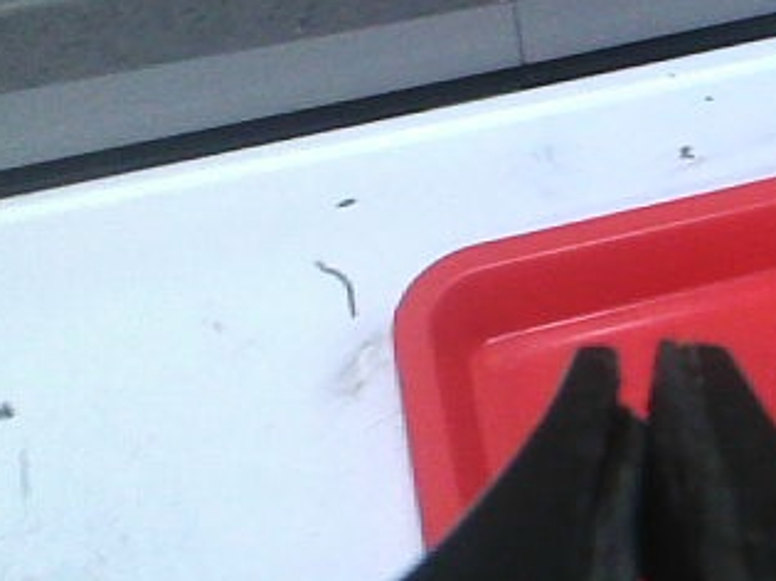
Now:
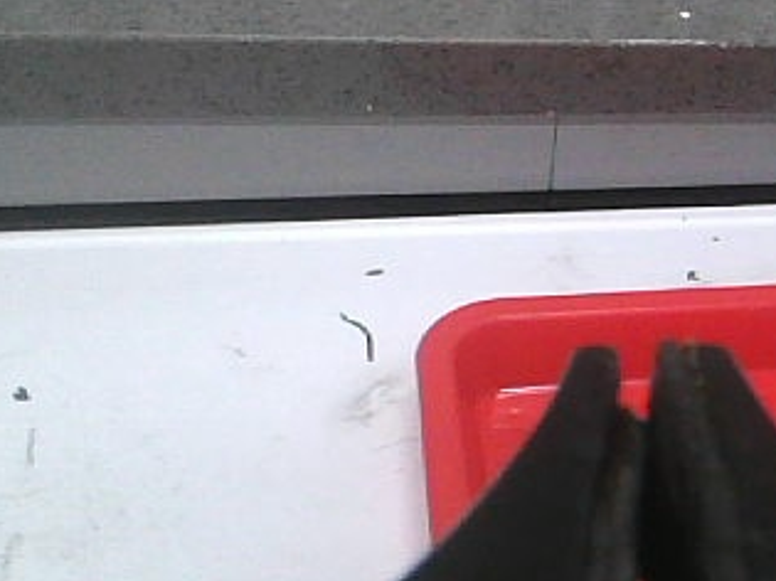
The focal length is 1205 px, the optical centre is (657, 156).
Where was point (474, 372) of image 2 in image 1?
[458, 332]
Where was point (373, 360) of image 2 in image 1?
[356, 316]
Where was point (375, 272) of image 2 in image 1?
[346, 202]
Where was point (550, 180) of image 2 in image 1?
[521, 54]
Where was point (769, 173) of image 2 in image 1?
[760, 5]
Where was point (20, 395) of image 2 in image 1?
[5, 412]
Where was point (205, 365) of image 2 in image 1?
[185, 348]
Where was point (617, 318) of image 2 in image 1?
[598, 247]
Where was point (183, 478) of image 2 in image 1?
[179, 491]
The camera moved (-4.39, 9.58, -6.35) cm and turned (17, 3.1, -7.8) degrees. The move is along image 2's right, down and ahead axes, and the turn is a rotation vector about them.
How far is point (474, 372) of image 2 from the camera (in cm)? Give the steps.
Match in image 1: (458, 332)
Lens distortion: small
With the camera's turn undone = (458, 332) rotated by (-17, -3.1, 7.8) degrees = (318, 691)
Parallax in y = 691 - 372 = 319 px
Pixels from centre = 691 - 156 = 535 px
Depth = (focal length * move down - pixels from centre * move ahead) / parallax = (1205 * 9.58 - 535 * (-6.35)) / 319 = (11543.9 - (-3397.25)) / 319 = 14941.15 / 319 = 46.8 cm
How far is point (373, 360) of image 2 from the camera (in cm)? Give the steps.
Match in image 1: (356, 316)
Lens distortion: small
With the camera's turn undone = (356, 316) rotated by (-17, -3.1, 7.8) degrees = (210, 658)
Parallax in y = 658 - 360 = 298 px
Pixels from centre = 658 - 156 = 502 px
Depth = (focal length * move down - pixels from centre * move ahead) / parallax = (1205 * 9.58 - 502 * (-6.35)) / 298 = (11543.9 - (-3187.7)) / 298 = 14731.6 / 298 = 49.4 cm
